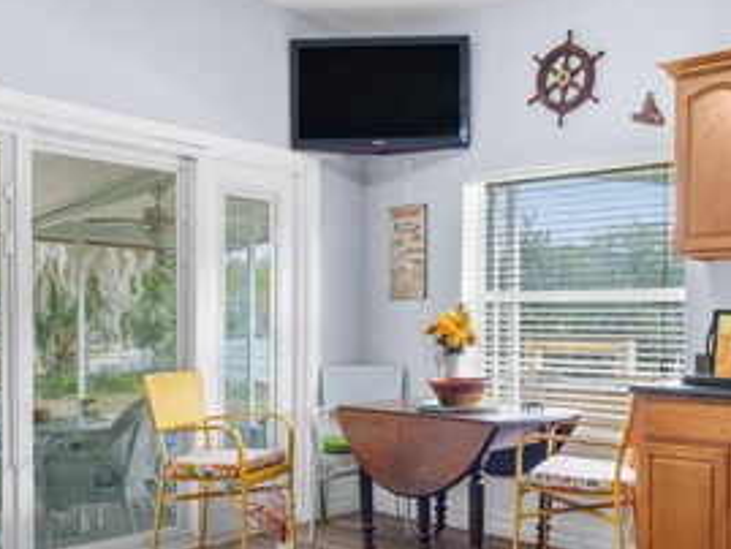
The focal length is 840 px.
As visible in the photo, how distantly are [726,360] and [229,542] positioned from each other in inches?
104

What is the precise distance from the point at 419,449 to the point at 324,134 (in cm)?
188

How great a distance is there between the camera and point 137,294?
4292mm

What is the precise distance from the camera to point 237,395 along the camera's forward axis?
180 inches

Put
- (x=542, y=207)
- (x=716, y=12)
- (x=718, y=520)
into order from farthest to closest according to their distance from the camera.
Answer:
(x=542, y=207) > (x=716, y=12) > (x=718, y=520)

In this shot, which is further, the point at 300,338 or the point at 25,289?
the point at 300,338

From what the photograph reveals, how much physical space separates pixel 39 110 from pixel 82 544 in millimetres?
1900

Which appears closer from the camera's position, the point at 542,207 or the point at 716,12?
the point at 716,12

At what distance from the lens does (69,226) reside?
4.11m

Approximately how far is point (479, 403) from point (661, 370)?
34.7 inches

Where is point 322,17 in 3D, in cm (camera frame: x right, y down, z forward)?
(-20, -140, 492)

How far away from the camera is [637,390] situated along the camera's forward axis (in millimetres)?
3077

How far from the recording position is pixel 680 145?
331 centimetres

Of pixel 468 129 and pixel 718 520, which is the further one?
pixel 468 129

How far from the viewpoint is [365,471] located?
3.97 meters

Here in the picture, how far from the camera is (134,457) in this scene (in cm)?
429

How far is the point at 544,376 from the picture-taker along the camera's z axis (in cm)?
426

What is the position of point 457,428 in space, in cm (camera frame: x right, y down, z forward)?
(40, 66, 353)

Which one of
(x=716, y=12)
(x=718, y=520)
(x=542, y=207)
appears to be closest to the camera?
(x=718, y=520)

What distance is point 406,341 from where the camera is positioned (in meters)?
4.83

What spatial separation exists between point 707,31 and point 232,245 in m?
2.57

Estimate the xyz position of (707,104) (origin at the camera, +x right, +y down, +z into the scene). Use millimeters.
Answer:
(1363, -678, 3222)

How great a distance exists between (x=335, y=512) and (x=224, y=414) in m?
0.96
